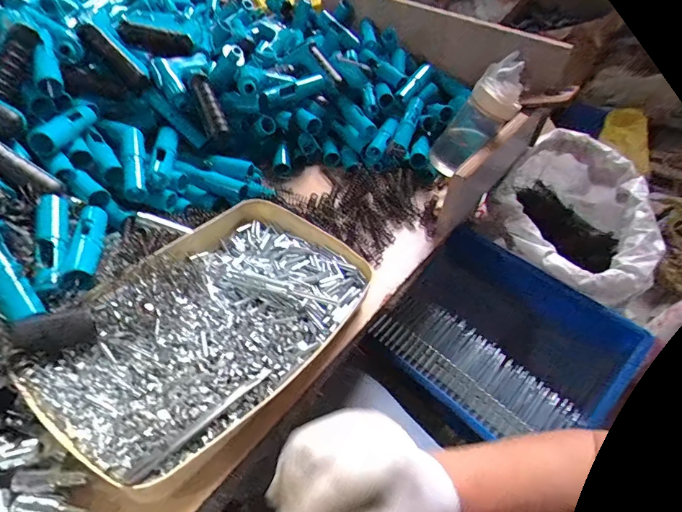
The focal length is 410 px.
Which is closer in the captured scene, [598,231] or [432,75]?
[432,75]

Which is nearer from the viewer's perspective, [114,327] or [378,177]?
[114,327]

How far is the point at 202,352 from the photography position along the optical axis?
40.4cm

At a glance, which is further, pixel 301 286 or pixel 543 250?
pixel 543 250

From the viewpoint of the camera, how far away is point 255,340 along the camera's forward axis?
42.0 centimetres

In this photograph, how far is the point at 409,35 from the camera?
104.8cm

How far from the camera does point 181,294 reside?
46.1 centimetres

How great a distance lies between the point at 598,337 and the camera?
680mm

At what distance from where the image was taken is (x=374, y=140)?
2.392 feet

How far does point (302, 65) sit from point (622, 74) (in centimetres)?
216.6

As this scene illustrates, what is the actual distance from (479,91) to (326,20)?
1.477 feet

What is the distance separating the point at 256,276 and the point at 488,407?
17.27 inches

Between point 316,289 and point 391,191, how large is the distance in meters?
0.271

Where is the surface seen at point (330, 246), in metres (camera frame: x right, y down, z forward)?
(-0.014, -0.012, 0.533)

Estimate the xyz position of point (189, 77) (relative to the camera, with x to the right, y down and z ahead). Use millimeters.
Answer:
(-232, -272, 624)

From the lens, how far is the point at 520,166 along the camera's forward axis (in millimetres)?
1023

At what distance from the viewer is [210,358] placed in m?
0.399

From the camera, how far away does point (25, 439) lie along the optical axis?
13.31 inches

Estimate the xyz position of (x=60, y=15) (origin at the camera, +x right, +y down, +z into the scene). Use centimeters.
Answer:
(-41.4, -35.5, 60.4)

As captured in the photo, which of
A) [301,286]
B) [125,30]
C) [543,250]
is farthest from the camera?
[543,250]

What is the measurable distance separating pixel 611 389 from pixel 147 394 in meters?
0.671

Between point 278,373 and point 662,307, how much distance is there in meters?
1.516

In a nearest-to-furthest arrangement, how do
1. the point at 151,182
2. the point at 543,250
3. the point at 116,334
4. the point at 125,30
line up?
the point at 116,334
the point at 151,182
the point at 125,30
the point at 543,250
